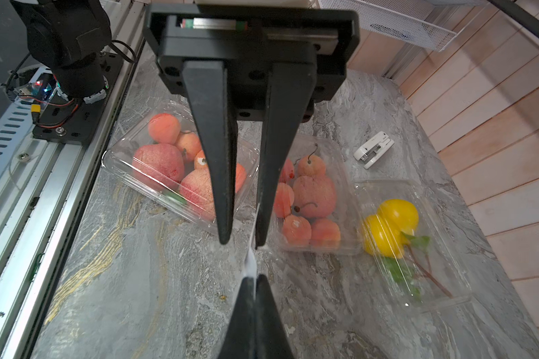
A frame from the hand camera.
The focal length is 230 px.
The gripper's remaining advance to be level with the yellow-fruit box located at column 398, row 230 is 19.5 centimetres.
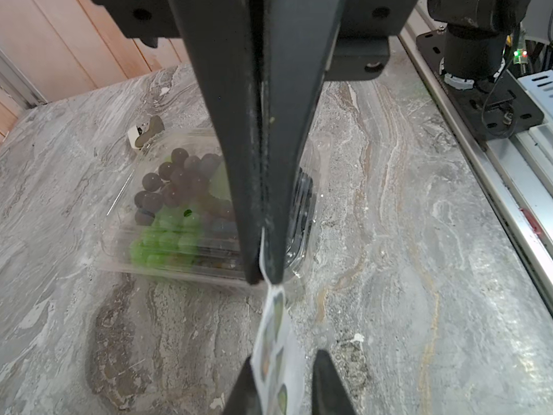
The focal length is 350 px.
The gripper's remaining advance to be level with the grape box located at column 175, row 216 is 20.8 centimetres.
